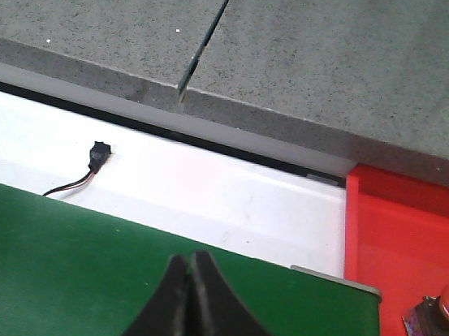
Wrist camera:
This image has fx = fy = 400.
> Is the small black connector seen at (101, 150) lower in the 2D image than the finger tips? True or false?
False.
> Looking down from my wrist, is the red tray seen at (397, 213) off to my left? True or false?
False.
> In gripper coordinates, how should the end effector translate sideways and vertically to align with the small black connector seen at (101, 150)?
Left 11.0 centimetres and down 7.2 centimetres.
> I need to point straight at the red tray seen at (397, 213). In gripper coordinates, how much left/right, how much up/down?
Right 24.8 centimetres and down 14.2 centimetres.
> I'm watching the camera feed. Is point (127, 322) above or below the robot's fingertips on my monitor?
Below.
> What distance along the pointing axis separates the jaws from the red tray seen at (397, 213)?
34.2 centimetres.
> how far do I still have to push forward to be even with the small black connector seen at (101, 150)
37.1 centimetres.
